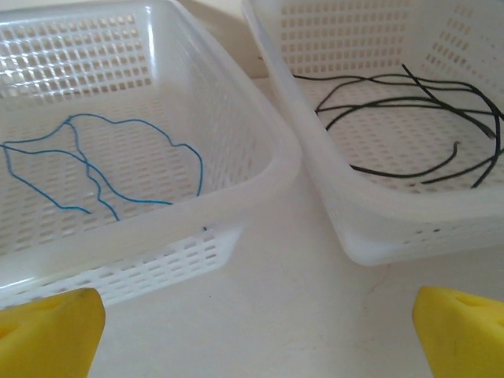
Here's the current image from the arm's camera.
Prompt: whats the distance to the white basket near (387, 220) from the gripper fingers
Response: 6.7 cm

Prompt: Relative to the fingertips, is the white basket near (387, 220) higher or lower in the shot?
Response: higher

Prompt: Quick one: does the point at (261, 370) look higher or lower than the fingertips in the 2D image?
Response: lower

